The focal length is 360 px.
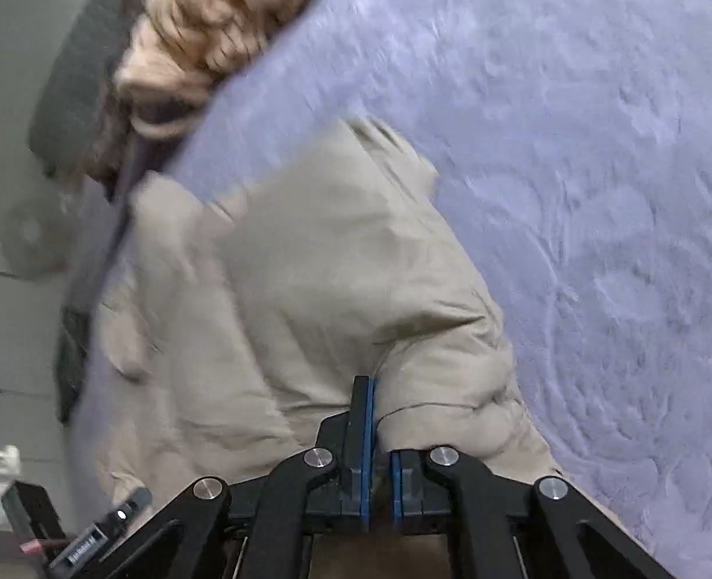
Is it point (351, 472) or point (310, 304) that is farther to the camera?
point (310, 304)

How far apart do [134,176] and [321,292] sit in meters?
0.582

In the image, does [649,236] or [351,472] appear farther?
[649,236]

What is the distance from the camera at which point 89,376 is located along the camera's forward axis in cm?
64.2

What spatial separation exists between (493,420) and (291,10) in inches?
19.72

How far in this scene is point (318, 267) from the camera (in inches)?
6.08

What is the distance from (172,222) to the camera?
25.4 cm

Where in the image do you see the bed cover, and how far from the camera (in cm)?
(647, 192), 12.2 cm

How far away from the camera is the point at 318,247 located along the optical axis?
0.523 feet

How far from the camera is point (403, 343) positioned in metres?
0.126

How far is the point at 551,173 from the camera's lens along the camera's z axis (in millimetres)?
156

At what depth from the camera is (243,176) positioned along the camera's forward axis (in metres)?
0.333

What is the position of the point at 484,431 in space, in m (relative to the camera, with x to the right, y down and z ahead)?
(0.039, 0.044, 0.101)

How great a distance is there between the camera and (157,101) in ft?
1.397

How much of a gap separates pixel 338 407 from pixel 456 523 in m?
0.086

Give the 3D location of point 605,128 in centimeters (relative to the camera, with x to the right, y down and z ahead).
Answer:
(12.4, -8.3, 13.8)

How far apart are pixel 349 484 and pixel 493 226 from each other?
0.143 m

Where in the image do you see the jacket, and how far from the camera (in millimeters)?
(294,297), 158 millimeters

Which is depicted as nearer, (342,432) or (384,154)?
(342,432)
